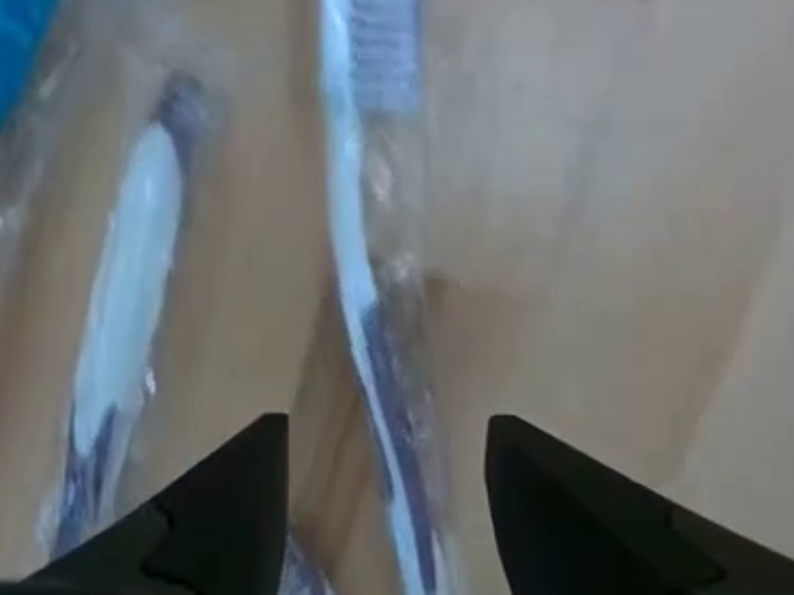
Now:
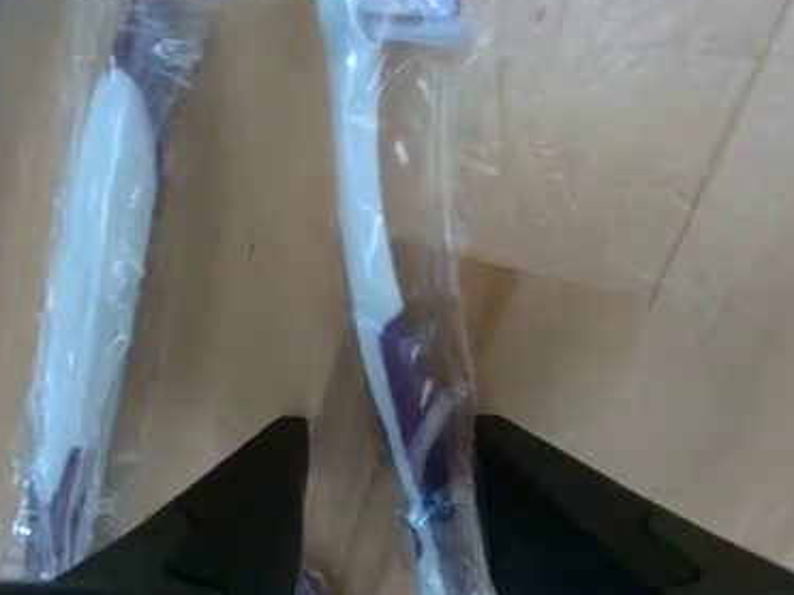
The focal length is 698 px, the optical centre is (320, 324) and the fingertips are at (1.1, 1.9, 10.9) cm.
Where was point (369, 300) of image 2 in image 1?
[353, 294]
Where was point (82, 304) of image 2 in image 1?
[125, 293]
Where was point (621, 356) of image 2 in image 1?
[522, 347]
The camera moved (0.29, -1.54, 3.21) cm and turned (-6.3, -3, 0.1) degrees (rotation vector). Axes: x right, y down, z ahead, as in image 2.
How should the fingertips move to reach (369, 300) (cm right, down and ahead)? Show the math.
Same point in image 1: (353, 294)
Lens distortion: small
With the camera's turn undone = (353, 294) rotated by (6.3, 3, -0.1) degrees = (390, 216)
Shift in y = 216 - 300 = -84 px
Pixels from centre = 216 - 324 = -108 px
Depth = (focal length × move down - pixels from centre × move ahead) / shift = (698 × (-1.54) - (-108) × 3.21) / (-84) = (-1074.92 - (-346.68)) / (-84) = -728.24 / (-84) = 8.7 cm
Right of the camera = (x - centre x) × depth / focal length = (369 - 320) × 8.7 / 698 = 0.6 cm
Down from the camera = (y - centre y) × depth / focal length = (300 - 324) × 8.7 / 698 = -0.3 cm
Offset = (right, down, depth) - fingertips = (0.6, -0.3, 8.7) - (1.1, 1.9, 10.9) = (-0.5, -2.2, -2.2) cm
Between the fingers? no
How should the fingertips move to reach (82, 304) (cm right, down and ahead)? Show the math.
Same point in image 1: (125, 293)
Lens distortion: small
With the camera's turn undone = (125, 293) rotated by (6.3, 3, -0.1) degrees = (162, 217)
Shift in y = 217 - 304 = -87 px
Pixels from centre = 217 - 324 = -107 px
Depth = (focal length × move down - pixels from centre × move ahead) / shift = (698 × (-1.54) - (-107) × 3.21) / (-87) = (-1074.92 - (-343.47)) / (-87) = -731.45 / (-87) = 8.4 cm
Right of the camera = (x - centre x) × depth / focal length = (82 - 320) × 8.4 / 698 = -2.9 cm
Down from the camera = (y - centre y) × depth / focal length = (304 - 324) × 8.4 / 698 = -0.2 cm
Offset = (right, down, depth) - fingertips = (-2.9, -0.2, 8.4) - (1.1, 1.9, 10.9) = (-4.0, -2.1, -2.5) cm
Between the fingers? no
